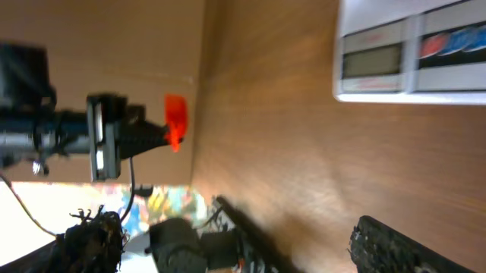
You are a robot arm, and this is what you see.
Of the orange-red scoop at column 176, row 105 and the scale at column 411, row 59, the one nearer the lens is the scale.
